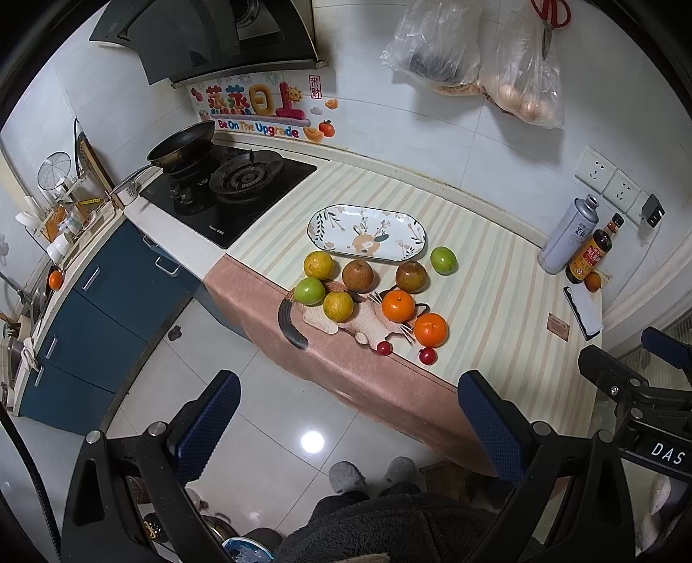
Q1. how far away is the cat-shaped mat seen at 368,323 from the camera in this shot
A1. roughly 0.515 m

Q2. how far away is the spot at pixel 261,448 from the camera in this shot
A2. roughly 1.037 m

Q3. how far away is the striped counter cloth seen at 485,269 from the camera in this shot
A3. roughly 0.572 m

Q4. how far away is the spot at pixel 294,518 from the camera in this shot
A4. roughly 0.868 m

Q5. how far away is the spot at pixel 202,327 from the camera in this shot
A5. roughly 1.361 m

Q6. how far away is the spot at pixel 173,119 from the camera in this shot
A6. roughly 0.849 m

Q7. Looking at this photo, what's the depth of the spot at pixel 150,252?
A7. roughly 1.005 m

